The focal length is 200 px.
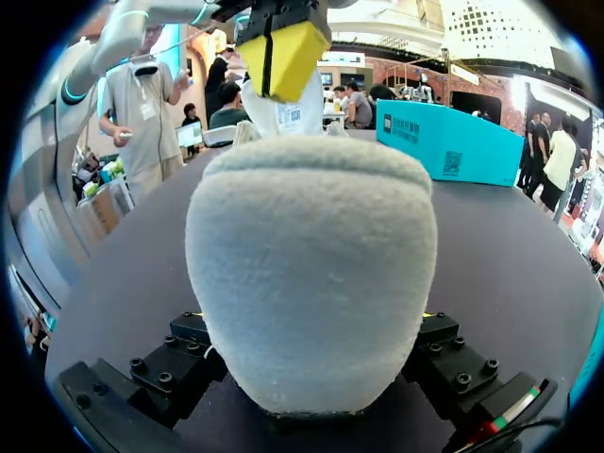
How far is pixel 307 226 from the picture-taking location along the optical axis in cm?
4.1

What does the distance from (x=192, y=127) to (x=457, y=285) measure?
2852 millimetres

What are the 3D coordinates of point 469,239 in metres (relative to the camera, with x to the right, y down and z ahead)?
(0.181, 0.008, 0.182)

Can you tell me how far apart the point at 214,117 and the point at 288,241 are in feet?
6.462

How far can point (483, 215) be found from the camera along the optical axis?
21.8 cm

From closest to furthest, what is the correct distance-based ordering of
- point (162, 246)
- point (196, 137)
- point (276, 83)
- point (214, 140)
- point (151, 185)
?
point (276, 83) < point (162, 246) < point (151, 185) < point (214, 140) < point (196, 137)

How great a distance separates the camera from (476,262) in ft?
0.502

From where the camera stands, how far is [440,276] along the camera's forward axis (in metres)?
0.149

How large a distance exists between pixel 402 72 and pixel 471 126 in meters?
6.961

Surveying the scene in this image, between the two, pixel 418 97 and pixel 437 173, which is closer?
pixel 437 173

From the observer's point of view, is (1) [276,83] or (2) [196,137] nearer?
(1) [276,83]

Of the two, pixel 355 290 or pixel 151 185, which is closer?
pixel 355 290

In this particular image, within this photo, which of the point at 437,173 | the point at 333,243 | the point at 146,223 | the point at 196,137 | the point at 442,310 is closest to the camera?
the point at 333,243

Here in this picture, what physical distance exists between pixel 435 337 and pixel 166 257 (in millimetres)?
256

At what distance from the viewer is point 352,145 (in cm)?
4.5

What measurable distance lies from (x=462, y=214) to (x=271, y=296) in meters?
0.284

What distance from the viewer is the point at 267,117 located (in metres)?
0.146

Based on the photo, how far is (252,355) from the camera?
47 millimetres

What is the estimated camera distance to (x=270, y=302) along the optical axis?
0.043 metres

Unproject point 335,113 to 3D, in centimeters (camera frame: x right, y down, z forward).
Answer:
(25.9, -151.2, 221.1)

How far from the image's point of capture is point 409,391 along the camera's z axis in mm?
81

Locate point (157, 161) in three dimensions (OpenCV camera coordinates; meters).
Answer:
(-0.830, -0.369, 0.750)

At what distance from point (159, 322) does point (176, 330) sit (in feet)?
0.315
